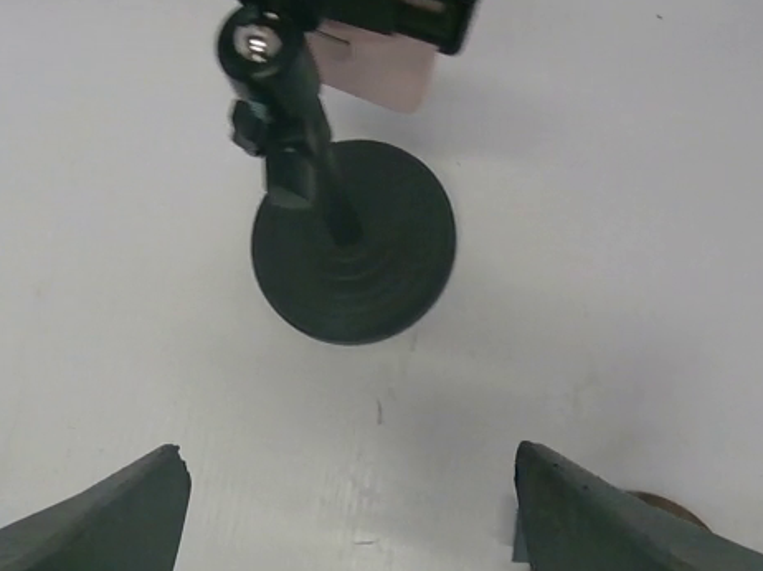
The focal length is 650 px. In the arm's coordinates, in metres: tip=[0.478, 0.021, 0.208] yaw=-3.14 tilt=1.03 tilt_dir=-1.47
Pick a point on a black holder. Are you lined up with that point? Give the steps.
Black holder: pixel (352, 233)
Where the gripper would land if lowered vertically: (415, 469)
Gap right in the image ≈ -0.028 m
Gap up in the image ≈ 0.119 m
Image right, in the arm's axes = (cos(yaw), sin(yaw)) = (cos(-3.14), sin(-3.14)) = (-1.000, -0.002)
Image up, in the arm's axes = (-sin(yaw), cos(yaw)) = (0.002, -1.000)
Move = gap right × image right + gap up × image up = -0.028 × (-1.000, -0.002) + 0.119 × (0.002, -1.000) = (0.028, -0.119) m
New position = tip + move = (0.478, 0.021) + (0.028, -0.119) = (0.506, -0.098) m
Length of the move = √(0.028² + (-0.119)²) = 0.122 m
Lined up (within 0.02 m)? 0.122 ≥ 0.02, so no
